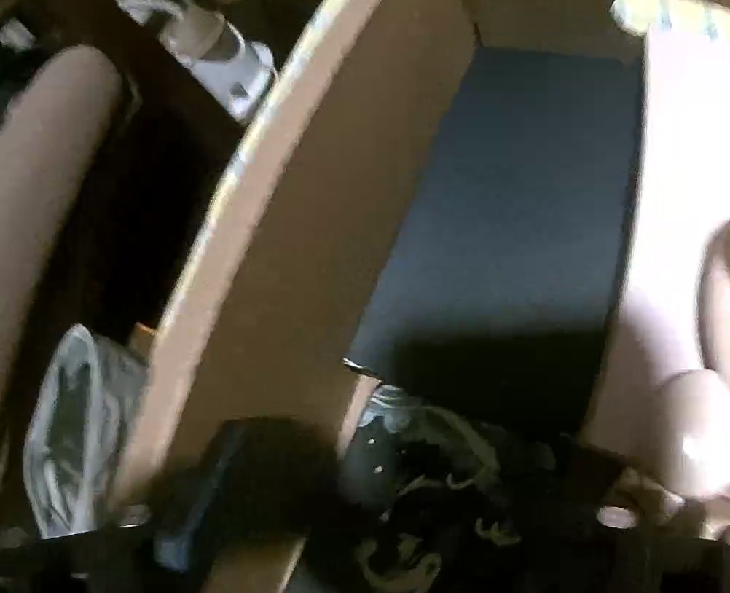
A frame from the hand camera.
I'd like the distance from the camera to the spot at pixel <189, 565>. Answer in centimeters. 6.9 centimeters
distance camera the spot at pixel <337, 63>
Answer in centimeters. 12.3 centimeters
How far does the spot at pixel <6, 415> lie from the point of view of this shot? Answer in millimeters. 483 millimeters
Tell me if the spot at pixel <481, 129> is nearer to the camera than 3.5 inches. no
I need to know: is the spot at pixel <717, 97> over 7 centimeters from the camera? yes
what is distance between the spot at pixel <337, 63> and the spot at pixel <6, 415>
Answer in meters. 0.673 meters
